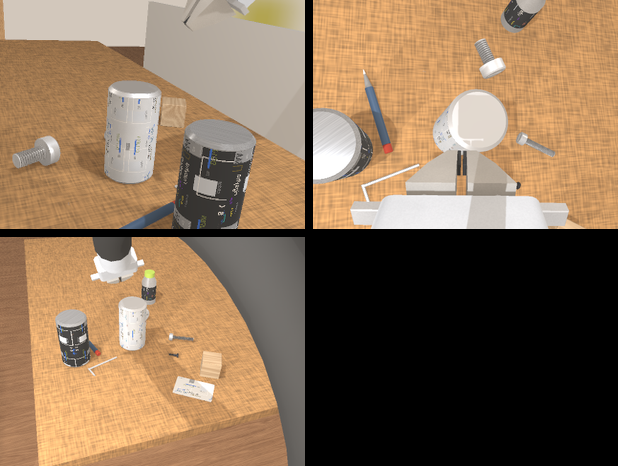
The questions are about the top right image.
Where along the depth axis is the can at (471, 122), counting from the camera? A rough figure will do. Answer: 26cm.
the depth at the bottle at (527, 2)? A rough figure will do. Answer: 37cm.
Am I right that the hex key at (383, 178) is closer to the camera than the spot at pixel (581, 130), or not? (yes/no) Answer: Yes.
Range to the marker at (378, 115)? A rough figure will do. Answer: 35cm.
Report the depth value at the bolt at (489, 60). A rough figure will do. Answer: 39cm.
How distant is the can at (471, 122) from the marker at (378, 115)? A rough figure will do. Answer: 15cm.
